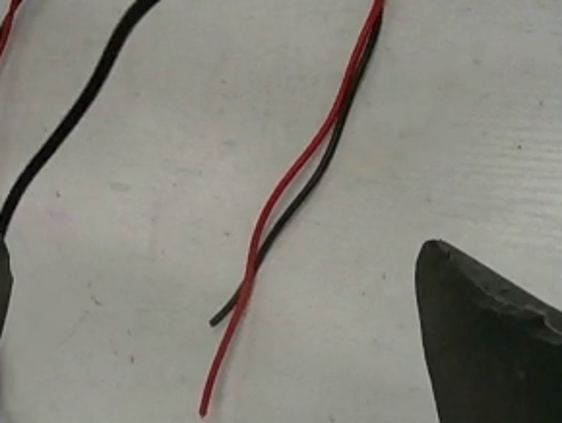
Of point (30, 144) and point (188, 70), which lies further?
point (30, 144)

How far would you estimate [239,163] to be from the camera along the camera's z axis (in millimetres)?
327

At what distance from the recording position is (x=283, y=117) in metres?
0.320

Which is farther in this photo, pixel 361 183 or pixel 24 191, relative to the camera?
pixel 24 191

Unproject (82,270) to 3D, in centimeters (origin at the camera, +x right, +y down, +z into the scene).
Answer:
(-9.4, 2.8, 35.6)

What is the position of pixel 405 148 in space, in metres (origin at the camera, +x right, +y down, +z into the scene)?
(0.048, -0.025, 0.297)

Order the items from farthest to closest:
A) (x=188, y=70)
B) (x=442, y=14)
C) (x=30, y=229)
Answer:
(x=30, y=229) > (x=188, y=70) > (x=442, y=14)

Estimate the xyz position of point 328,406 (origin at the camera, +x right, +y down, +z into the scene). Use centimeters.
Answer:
(1.8, 7.5, 29.9)

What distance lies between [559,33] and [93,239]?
219mm

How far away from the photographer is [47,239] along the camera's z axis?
36.7 centimetres

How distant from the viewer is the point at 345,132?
308mm

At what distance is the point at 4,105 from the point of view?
388 mm

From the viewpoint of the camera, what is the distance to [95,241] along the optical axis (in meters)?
0.355

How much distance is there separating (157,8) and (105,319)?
0.147 m

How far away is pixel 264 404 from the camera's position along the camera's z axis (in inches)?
12.23

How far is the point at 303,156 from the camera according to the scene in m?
0.308

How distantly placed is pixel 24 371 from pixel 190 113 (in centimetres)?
14.9

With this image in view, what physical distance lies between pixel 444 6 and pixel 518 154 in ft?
0.213

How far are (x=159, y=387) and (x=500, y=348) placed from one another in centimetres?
24.8

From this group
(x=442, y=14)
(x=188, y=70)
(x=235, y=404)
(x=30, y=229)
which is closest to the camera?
(x=442, y=14)

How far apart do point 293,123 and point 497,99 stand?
0.082 m

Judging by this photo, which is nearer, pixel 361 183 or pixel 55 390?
pixel 361 183

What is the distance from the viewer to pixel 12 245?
376mm
